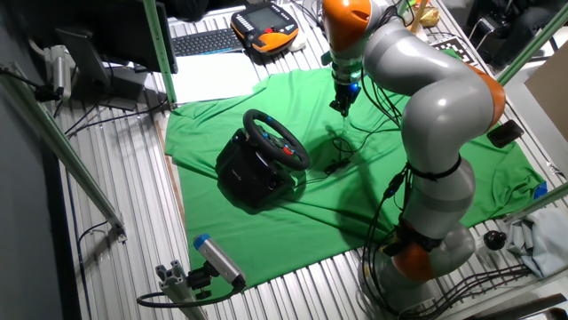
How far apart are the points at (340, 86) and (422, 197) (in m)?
0.46
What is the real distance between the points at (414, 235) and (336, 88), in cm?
51.1
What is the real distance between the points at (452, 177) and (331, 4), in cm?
50.5
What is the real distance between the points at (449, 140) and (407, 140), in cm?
7.8
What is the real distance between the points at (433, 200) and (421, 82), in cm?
25.7
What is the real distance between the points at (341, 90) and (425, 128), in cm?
49.1
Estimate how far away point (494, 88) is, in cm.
78.6
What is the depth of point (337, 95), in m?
1.25
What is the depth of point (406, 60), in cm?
86.2
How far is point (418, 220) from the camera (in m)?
0.92
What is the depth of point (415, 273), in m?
0.95
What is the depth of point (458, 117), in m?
0.75
